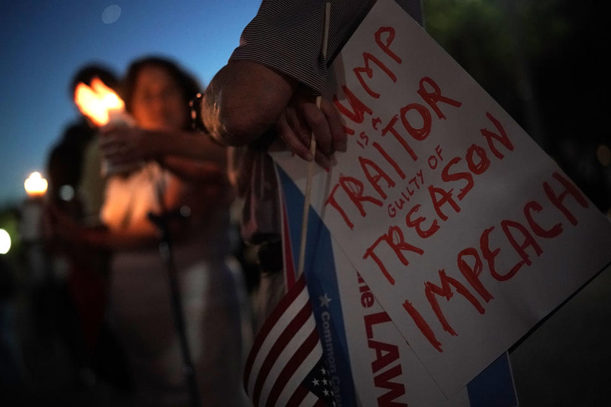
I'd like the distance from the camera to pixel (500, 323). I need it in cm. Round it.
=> 88 cm
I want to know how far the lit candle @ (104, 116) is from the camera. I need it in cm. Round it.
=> 171 cm
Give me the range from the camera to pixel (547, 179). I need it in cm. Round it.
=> 88 cm
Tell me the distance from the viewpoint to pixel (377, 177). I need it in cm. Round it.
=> 96 cm
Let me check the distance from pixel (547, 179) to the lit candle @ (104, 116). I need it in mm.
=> 1146 mm
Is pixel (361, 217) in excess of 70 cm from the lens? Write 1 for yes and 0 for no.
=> 1
